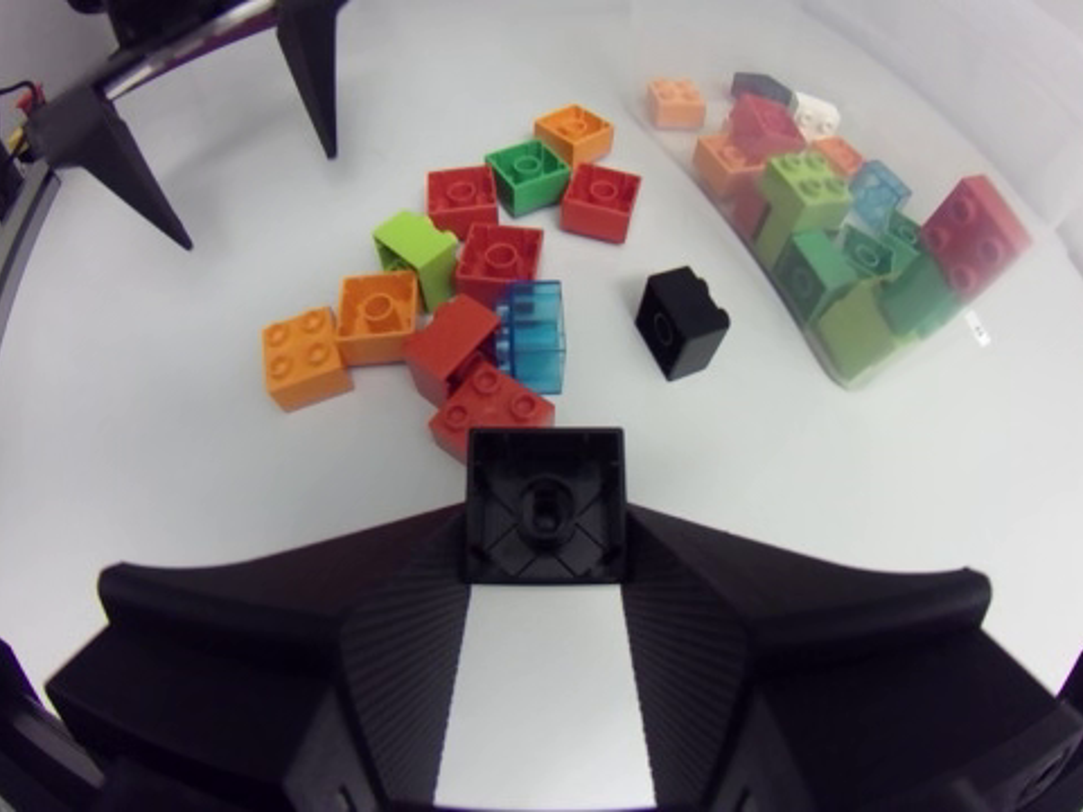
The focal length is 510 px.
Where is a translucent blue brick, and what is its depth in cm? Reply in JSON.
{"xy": [531, 348], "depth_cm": 17.3}
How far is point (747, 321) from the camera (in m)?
0.221
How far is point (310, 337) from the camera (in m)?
0.186
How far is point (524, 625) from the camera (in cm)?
15.6
